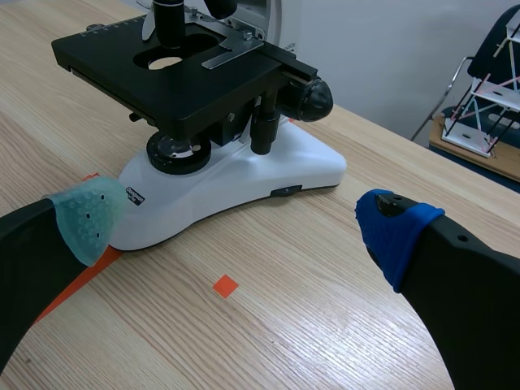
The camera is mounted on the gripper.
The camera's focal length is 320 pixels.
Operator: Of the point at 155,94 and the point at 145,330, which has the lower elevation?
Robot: point at 145,330
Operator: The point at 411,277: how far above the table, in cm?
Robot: 22.7
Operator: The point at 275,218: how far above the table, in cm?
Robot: 0.0
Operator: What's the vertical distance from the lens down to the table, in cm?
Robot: 30.7
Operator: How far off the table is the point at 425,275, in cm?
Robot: 23.3
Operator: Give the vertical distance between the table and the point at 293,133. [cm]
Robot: 5.9
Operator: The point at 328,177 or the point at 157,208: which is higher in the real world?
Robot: point at 157,208
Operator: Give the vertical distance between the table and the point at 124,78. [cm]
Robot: 18.5
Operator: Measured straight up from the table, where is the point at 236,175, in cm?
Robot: 5.6
